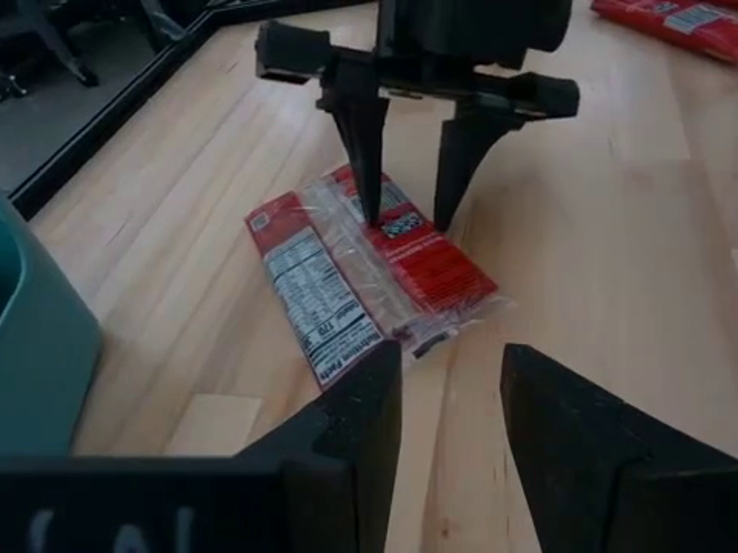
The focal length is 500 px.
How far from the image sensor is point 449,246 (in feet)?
0.905

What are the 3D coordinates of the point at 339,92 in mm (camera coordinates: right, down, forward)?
(-15, -92, 252)

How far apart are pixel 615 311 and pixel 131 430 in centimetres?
24.7

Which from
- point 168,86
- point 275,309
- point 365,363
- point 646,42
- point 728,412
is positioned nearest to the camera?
point 365,363

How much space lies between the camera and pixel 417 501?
0.647 feet

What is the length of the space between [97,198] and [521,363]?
0.437 metres

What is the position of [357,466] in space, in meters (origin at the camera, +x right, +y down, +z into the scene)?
(-0.001, 0.023, 0.060)

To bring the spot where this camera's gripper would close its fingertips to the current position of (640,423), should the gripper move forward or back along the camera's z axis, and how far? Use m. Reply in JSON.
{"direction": "back", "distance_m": 0.043}

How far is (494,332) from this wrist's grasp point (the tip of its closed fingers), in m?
0.140

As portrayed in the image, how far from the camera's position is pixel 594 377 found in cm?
21.1

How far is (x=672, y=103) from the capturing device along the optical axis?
32.4cm

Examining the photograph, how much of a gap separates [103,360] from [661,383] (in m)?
0.294

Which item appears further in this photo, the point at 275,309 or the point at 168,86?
the point at 168,86

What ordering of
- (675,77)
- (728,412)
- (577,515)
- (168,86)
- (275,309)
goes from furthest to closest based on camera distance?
(168,86) → (675,77) → (275,309) → (728,412) → (577,515)

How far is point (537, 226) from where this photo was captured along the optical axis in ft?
0.921

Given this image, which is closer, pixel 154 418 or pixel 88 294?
pixel 154 418

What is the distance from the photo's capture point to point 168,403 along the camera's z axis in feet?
0.872

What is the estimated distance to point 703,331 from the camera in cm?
21.0

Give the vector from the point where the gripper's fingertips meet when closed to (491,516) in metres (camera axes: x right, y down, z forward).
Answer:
(0.027, 0.072, 0.078)

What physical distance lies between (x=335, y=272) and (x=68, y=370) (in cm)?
15.0

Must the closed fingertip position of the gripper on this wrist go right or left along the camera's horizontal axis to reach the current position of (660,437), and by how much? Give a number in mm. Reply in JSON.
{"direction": "right", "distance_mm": 18}

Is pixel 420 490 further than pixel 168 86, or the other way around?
pixel 168 86

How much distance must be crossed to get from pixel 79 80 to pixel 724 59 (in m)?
3.671

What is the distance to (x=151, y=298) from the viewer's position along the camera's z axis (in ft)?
1.077

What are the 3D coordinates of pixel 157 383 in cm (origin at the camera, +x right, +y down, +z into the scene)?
(-11.3, 5.7, 27.7)

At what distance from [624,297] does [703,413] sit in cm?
6.5

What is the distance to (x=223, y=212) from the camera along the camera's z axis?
37.4 cm
